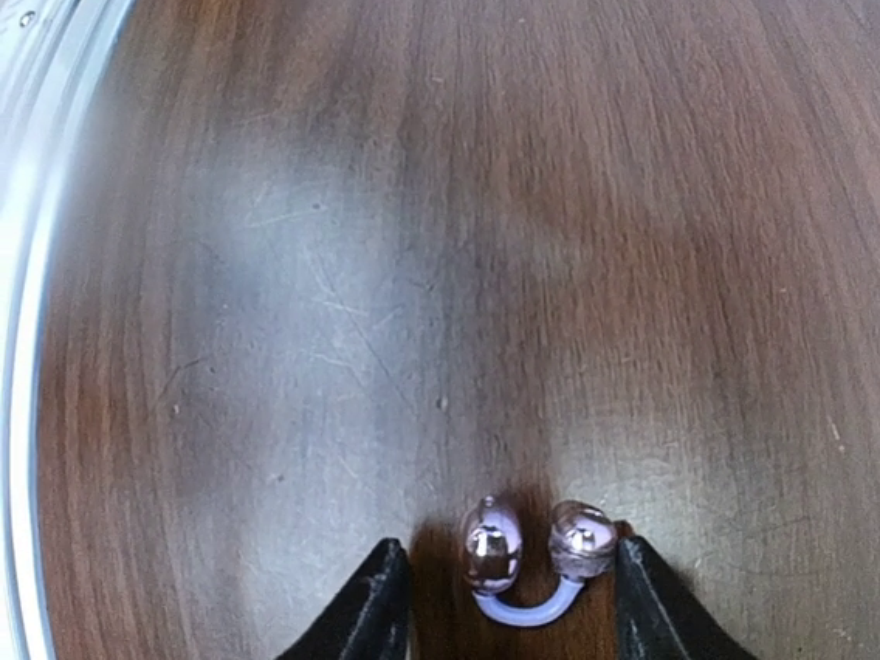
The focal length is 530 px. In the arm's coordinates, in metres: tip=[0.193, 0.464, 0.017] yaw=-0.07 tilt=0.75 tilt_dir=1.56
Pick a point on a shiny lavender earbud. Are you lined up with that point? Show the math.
Shiny lavender earbud: at (583, 539)
Where the gripper would land if it went straight down: (511, 566)
Error right in the image ≈ 0.014 m
Error up in the image ≈ 0.005 m
Image right, in the arm's axes = (cos(yaw), sin(yaw)) = (cos(-0.07), sin(-0.07)) = (0.998, -0.070)
Image up, in the arm's axes = (-sin(yaw), cos(yaw)) = (0.070, 0.998)
Move = error right · image right + error up · image up = 0.014 · (0.998, -0.070) + 0.005 · (0.070, 0.998) = (0.014, 0.004) m
Goal = tip + move = (0.193, 0.464) + (0.014, 0.004) = (0.207, 0.468) m
Length of the move = √(0.014² + 0.004²) = 0.015 m
Lined up (within 0.02 m)? 0.015 < 0.02, so yes
